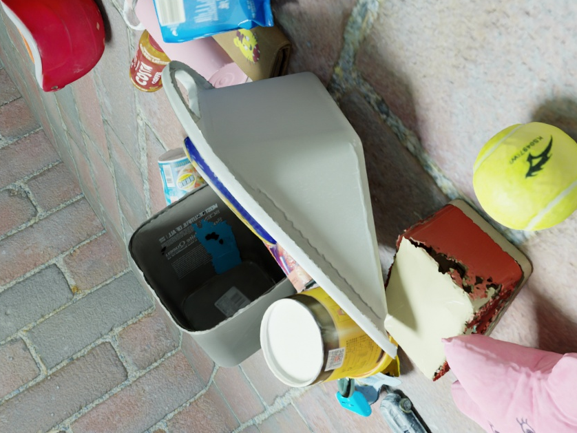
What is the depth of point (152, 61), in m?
0.854
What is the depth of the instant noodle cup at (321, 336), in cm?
69.4
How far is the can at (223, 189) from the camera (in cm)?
64.3
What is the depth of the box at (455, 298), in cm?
53.8
